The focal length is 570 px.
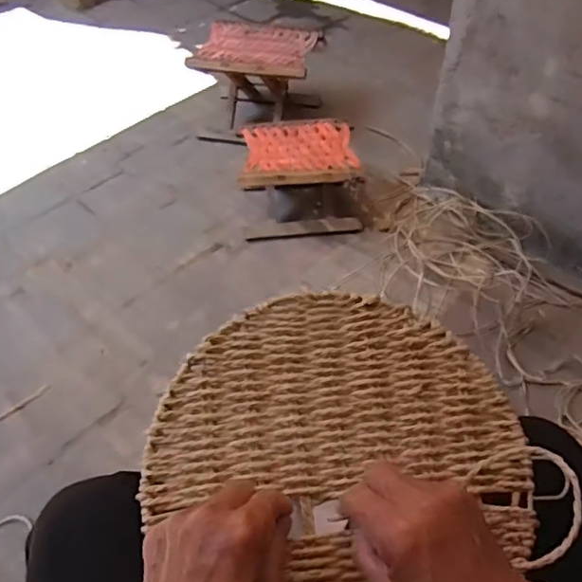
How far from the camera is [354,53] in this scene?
205.4cm

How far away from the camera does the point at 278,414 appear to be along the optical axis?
1.402 ft

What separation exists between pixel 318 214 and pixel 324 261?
158 mm

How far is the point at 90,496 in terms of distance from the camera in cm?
40.3

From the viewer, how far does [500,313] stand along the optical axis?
1210 mm

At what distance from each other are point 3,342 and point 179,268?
0.40 m

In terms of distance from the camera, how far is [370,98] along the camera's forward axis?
2030mm

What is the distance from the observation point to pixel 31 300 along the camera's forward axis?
49.53 inches

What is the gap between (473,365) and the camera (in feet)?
1.45

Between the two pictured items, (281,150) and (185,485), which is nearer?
(185,485)

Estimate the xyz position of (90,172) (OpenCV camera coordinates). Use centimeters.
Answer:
(-56.3, -33.0, 160.2)

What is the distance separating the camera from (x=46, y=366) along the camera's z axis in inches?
44.49

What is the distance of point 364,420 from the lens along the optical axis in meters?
0.43

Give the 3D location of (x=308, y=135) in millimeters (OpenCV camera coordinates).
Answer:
(42, -374, 1375)

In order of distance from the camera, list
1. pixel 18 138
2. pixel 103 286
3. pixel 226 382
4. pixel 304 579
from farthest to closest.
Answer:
pixel 18 138 → pixel 103 286 → pixel 226 382 → pixel 304 579

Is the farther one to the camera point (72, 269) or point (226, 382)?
point (72, 269)

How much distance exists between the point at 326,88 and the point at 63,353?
53.22 inches

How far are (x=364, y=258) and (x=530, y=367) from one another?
17.22 inches

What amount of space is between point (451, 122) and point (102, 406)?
3.273 feet

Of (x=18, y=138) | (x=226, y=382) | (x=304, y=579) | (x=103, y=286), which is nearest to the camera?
(x=304, y=579)

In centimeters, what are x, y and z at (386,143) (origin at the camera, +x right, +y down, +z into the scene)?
(28.5, -43.9, 170.6)

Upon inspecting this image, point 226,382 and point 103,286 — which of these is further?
point 103,286

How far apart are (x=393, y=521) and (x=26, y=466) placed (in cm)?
89.5
